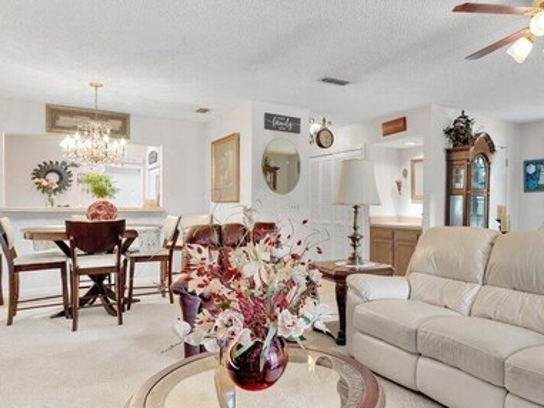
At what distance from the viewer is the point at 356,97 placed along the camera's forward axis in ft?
15.5

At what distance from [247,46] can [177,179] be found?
3.46 metres

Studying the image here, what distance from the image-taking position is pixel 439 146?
5025 millimetres

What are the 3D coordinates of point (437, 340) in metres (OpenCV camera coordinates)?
(0.90, 0.74, 2.15)

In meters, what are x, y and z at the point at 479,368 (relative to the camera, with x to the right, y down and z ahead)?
(1.02, 0.81, 1.92)

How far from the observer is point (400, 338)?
2.39m

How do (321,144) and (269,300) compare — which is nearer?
(269,300)

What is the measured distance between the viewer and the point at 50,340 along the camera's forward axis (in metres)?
3.62

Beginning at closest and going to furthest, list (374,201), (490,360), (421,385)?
(490,360) → (421,385) → (374,201)

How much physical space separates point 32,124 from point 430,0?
16.5 feet

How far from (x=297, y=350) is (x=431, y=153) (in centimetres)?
384

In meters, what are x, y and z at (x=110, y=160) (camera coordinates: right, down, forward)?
(-1.82, -0.50, 5.15)

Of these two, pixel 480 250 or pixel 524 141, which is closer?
pixel 480 250

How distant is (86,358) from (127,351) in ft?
0.88

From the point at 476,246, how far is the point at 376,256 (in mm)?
3219

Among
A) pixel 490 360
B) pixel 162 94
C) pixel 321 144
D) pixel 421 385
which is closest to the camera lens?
pixel 490 360

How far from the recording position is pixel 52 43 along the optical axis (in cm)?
343

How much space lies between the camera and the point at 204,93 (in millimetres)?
4791

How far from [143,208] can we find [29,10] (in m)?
3.54

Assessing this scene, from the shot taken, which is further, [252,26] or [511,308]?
[252,26]

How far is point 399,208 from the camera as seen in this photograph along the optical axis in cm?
646

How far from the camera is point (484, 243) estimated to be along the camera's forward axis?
106 inches

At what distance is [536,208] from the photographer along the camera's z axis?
219 inches
